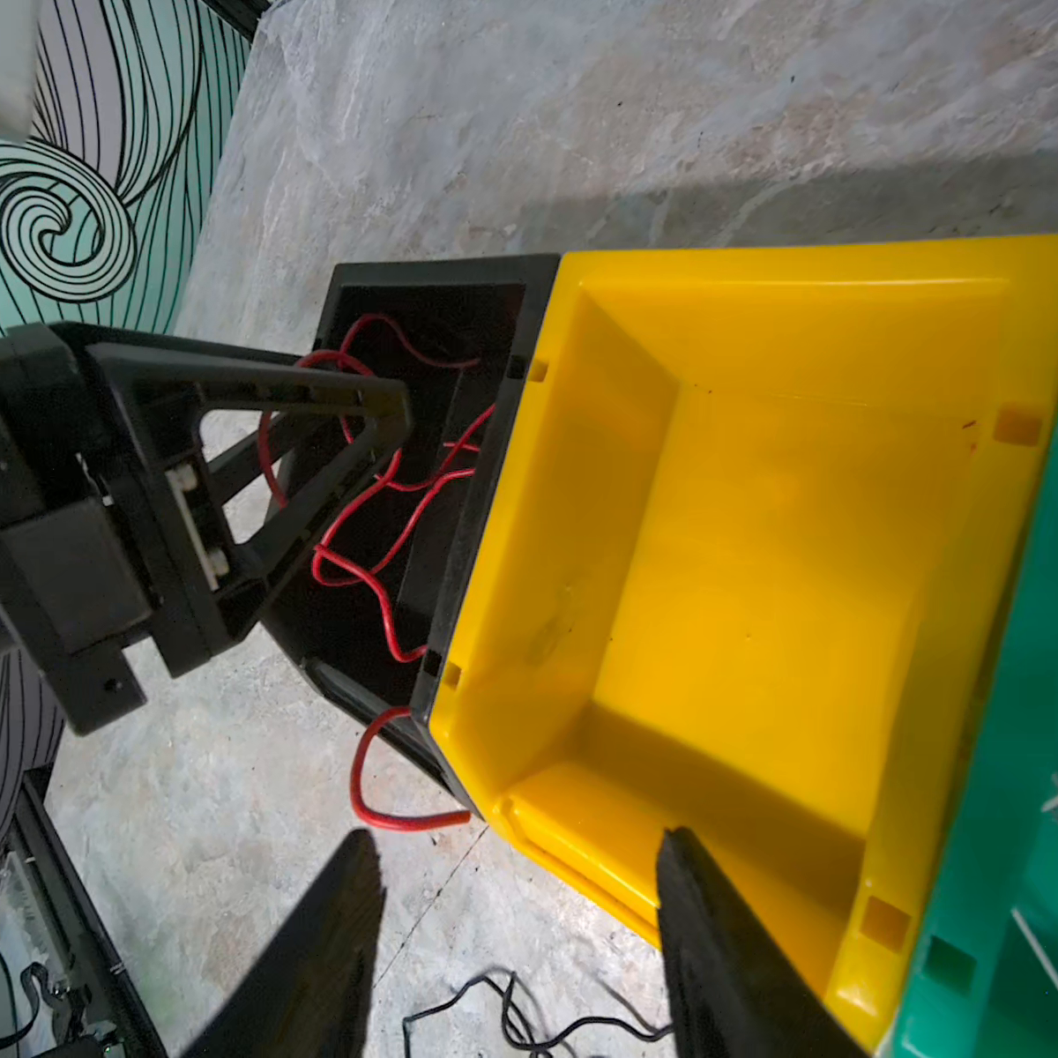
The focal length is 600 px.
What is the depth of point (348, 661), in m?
0.27
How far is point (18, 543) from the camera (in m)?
0.11
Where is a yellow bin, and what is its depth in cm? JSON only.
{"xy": [723, 648], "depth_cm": 20.5}
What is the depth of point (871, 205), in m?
0.20
